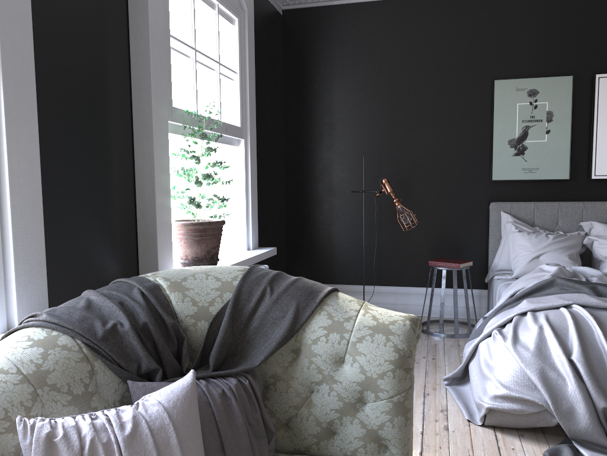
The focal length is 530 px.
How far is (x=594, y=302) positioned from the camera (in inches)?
133

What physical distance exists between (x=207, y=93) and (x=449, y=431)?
9.42 ft

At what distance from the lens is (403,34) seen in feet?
19.0

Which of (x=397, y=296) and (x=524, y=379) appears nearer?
(x=524, y=379)

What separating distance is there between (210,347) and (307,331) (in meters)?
0.38

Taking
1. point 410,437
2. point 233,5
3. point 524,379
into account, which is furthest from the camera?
point 233,5

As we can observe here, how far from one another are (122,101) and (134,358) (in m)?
1.77

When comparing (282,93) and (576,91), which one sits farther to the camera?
(282,93)

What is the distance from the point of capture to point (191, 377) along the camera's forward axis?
5.50ft

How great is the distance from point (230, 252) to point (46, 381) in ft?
10.1

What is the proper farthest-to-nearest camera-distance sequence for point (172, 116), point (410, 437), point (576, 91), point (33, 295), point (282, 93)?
point (282, 93) → point (576, 91) → point (172, 116) → point (33, 295) → point (410, 437)

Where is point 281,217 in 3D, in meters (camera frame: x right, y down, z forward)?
(-0.25, -0.25, 6.18)

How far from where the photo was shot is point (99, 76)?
2.82 m

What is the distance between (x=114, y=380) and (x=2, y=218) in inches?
33.6

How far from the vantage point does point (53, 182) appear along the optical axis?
2.49 metres

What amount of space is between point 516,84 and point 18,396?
5.45 m

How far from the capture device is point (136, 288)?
2.01 m

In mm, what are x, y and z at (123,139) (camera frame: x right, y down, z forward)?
(-1043, -569, 3036)

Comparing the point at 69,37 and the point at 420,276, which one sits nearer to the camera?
the point at 69,37

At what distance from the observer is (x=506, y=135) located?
5581 mm

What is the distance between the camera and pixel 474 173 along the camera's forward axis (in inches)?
226

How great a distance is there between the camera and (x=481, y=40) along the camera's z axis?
5.60 metres

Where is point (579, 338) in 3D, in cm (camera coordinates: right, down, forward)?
(162, 59, 309)
